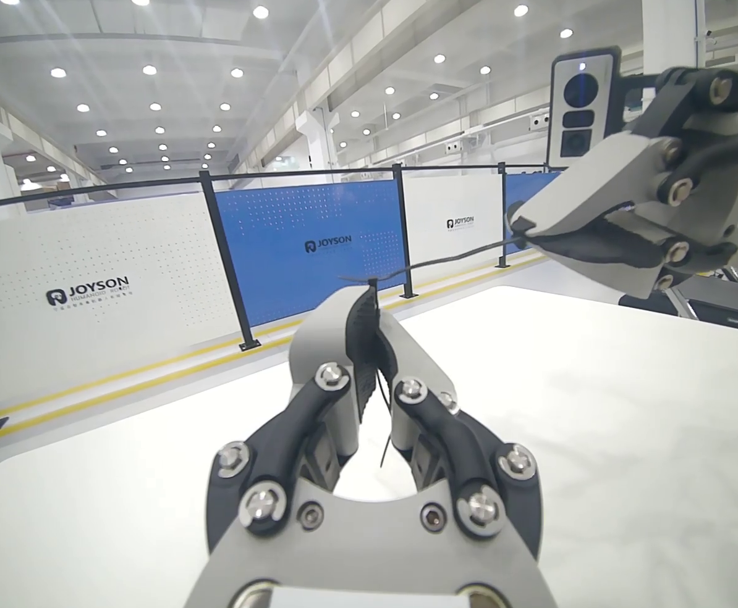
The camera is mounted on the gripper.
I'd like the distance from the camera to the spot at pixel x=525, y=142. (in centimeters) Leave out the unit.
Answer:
514.1
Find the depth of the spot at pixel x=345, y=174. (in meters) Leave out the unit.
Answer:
2.282
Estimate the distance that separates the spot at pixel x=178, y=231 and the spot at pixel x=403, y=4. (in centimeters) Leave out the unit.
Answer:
445.0
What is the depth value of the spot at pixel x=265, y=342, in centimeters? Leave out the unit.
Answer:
209.4
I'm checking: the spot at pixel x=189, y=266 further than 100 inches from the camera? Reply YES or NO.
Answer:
NO
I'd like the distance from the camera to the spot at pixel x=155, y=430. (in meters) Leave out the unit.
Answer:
0.365
